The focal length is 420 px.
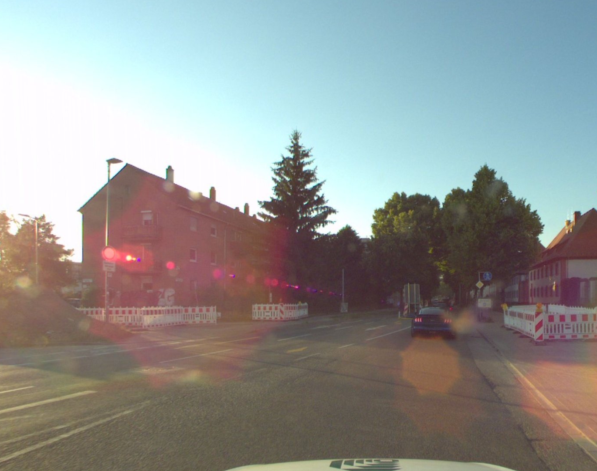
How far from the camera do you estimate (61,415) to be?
5951 mm

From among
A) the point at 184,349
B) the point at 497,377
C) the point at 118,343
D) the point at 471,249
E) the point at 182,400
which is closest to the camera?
the point at 182,400

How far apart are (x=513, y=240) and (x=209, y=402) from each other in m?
26.0

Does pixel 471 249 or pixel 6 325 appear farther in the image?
pixel 471 249

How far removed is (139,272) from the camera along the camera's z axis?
3749cm

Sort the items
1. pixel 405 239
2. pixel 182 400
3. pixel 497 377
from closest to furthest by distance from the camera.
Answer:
pixel 182 400, pixel 497 377, pixel 405 239

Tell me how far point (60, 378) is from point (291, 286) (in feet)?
108

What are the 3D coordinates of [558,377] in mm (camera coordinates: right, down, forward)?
(5327, 2823, 7716)

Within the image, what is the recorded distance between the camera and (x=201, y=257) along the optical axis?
41.0 meters

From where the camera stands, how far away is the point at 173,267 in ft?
122

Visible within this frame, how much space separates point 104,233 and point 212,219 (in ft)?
30.0

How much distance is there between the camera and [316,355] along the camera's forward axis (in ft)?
37.7

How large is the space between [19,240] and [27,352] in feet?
168

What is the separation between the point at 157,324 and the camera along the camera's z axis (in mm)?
22042

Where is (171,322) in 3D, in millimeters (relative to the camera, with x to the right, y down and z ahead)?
(-6743, 4716, 23662)

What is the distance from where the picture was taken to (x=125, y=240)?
3905 centimetres

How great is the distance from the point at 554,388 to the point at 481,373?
180 cm

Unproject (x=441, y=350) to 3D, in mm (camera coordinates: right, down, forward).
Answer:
(4579, 3581, 12674)

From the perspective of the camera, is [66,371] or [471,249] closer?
[66,371]

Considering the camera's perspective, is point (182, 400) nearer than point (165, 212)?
Yes

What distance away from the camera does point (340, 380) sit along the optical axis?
777 cm

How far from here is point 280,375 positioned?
8500 millimetres

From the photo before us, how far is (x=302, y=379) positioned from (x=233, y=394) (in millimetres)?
1584
